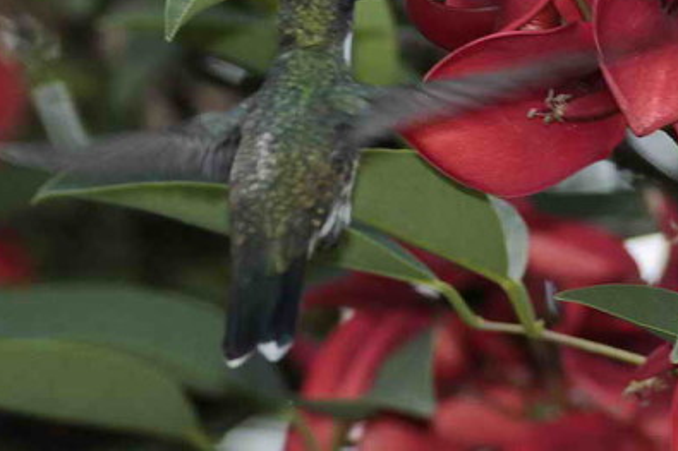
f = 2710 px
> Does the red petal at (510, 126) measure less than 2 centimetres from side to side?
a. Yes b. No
b.
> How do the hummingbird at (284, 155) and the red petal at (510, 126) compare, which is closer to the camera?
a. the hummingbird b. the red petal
b.
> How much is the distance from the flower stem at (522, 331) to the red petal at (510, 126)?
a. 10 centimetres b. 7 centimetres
b.
